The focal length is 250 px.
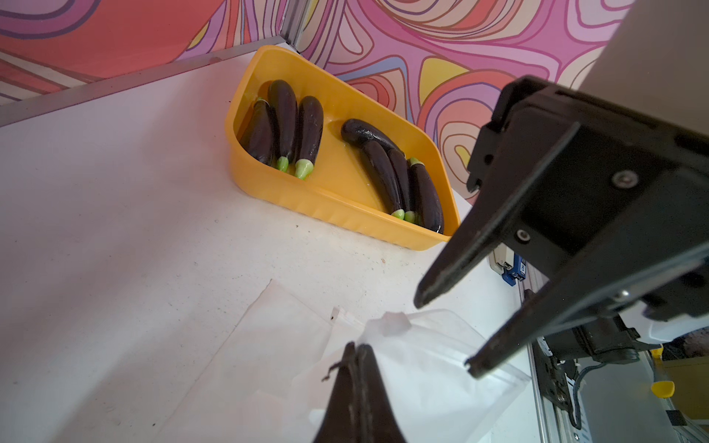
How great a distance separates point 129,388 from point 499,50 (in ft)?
2.227

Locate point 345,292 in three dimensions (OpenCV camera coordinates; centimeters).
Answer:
(-1.3, 8.7, 30.7)

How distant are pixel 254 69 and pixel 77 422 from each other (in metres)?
0.350

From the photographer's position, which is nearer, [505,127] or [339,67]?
[505,127]

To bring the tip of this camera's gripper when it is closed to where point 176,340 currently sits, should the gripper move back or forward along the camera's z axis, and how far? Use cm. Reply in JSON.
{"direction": "forward", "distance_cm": 10.7}

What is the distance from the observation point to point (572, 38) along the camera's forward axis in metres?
0.436

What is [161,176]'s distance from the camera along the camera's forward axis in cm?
26.2

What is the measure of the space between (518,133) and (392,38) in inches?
21.24

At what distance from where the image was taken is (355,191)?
404 millimetres

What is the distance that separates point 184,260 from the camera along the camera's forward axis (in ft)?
0.768

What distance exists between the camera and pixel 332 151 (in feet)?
1.403

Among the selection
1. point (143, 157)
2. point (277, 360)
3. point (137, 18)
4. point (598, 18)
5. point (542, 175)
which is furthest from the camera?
point (598, 18)

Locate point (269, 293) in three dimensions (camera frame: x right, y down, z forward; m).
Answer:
(-0.090, 0.074, 0.258)

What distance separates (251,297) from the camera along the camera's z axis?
0.248 m

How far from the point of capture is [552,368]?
0.431m

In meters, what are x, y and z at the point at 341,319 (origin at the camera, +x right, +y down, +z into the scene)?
(-0.016, 0.108, 0.280)

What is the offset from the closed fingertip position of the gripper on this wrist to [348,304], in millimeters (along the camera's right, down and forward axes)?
(-9, 48, 206)

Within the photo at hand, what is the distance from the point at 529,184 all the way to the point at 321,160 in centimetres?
33.8

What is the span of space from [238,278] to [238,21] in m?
0.441

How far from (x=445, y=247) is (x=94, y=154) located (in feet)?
1.082

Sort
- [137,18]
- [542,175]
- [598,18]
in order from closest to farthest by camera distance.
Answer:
[542,175], [137,18], [598,18]

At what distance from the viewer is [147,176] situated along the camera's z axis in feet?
0.836

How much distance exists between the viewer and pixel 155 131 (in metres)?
0.284

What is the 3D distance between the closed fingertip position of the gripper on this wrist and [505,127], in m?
0.113

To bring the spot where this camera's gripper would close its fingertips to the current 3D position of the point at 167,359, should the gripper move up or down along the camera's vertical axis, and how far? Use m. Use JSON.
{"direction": "down", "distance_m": 0.054}

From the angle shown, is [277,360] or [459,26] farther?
[459,26]

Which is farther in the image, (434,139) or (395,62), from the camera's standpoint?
(434,139)
